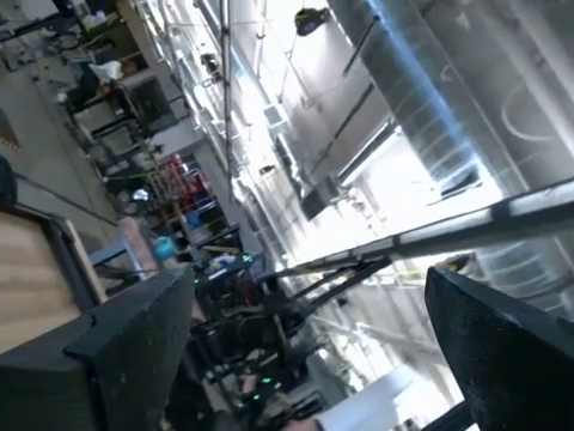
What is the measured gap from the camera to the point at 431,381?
356.9 centimetres

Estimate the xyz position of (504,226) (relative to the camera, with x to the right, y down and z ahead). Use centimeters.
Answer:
(91.7, 4.8, 164.5)

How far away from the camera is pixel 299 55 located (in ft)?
12.299

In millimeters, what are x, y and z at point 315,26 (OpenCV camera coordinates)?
(225, -1518, 3127)

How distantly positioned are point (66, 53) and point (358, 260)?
4188mm

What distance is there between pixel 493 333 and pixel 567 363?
0.018 metres

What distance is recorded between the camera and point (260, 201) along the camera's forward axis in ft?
15.650

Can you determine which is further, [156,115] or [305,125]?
[156,115]

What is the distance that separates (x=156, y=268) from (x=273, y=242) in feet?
10.018

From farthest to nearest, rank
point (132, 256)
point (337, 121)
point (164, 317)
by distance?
point (337, 121), point (132, 256), point (164, 317)

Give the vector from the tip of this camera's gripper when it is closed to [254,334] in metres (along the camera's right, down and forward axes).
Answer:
(-0.066, 0.187, 0.562)

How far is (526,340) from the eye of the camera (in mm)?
72

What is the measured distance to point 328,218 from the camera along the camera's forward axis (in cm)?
448.3

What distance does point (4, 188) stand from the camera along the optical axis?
1.941 feet

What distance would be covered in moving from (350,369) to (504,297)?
462.2cm

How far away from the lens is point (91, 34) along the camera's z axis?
4.444 metres

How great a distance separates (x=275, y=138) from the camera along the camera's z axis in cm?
463.7

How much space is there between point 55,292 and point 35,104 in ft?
15.087

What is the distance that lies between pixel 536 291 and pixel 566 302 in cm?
13.9

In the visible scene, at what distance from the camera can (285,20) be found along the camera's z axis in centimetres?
363.1

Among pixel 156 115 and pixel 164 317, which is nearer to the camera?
pixel 164 317

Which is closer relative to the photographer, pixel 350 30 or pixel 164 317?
pixel 164 317

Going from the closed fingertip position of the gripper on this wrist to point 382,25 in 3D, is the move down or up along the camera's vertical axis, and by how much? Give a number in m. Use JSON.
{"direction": "up", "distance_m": 1.119}

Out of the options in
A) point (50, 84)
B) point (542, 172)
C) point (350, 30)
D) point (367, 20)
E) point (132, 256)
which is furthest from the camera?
point (50, 84)

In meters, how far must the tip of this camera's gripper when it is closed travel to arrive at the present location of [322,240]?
4.675

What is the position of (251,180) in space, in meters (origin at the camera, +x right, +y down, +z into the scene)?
(-0.437, -0.434, 4.785)

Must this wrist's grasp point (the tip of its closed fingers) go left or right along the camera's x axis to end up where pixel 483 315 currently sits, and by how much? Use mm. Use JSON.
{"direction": "right", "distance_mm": 34}
